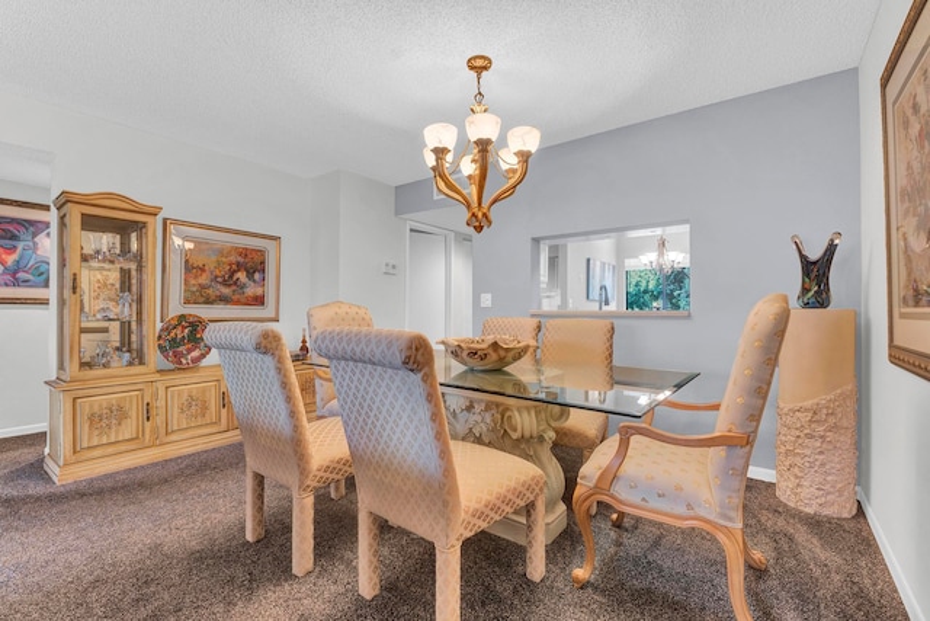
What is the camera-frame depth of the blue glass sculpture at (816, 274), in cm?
218.2
